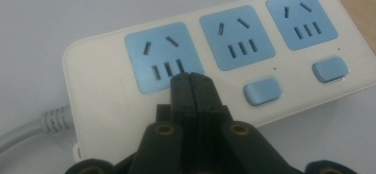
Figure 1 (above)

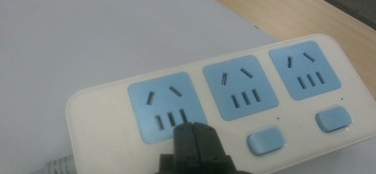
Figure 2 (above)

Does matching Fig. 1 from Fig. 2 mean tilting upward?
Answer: no
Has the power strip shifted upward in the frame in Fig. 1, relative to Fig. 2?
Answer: yes
